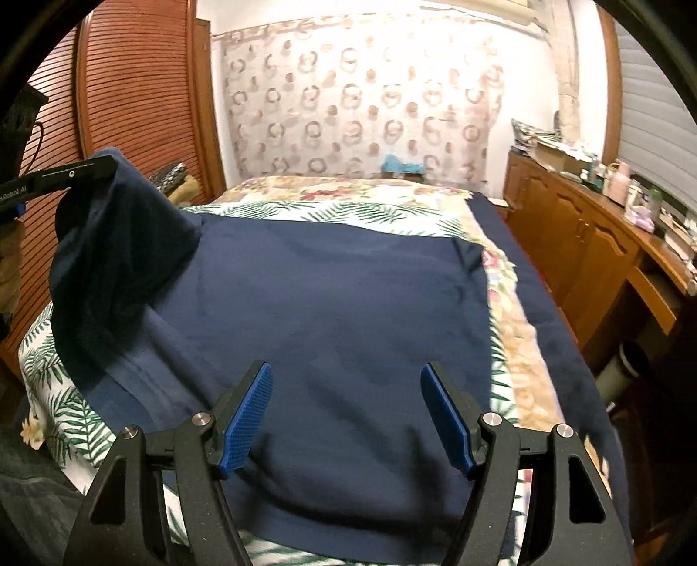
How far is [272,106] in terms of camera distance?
1.775m

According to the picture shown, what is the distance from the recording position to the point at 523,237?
160.6 centimetres

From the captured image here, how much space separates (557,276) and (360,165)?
5.439ft

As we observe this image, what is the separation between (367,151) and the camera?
195.4cm

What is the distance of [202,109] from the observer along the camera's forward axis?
1094 millimetres

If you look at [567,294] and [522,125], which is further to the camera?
[522,125]

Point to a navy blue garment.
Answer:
[331, 295]

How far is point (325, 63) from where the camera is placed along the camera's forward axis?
150.2 cm

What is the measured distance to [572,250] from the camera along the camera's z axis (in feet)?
3.496

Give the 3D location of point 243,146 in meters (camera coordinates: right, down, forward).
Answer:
(-0.931, -1.341, 2.041)

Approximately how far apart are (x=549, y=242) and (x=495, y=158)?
941 millimetres

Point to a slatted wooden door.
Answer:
(131,95)

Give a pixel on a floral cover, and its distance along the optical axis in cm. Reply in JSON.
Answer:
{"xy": [349, 195], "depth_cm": 136.0}

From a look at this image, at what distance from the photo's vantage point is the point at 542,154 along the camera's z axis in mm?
1262

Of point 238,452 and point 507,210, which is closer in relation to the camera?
point 238,452

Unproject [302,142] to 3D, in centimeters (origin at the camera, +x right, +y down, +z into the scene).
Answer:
(-37.6, -127.0, 196.7)

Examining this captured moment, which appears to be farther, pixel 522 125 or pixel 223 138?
pixel 223 138

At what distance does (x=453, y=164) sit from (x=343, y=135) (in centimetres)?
89.8

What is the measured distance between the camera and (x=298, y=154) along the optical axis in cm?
203.9

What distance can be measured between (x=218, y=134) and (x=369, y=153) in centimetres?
137.5
